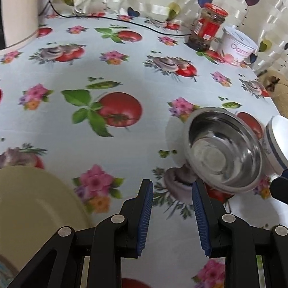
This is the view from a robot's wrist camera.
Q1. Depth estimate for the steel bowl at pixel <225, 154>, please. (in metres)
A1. 0.249 m.

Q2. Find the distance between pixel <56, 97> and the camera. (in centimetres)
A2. 24.2 cm.

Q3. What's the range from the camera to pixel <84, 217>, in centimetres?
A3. 14.8 cm.

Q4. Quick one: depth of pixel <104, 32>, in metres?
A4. 0.374 m.

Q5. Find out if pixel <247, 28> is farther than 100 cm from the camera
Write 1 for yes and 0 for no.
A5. 0

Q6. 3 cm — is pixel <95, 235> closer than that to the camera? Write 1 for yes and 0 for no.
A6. 0

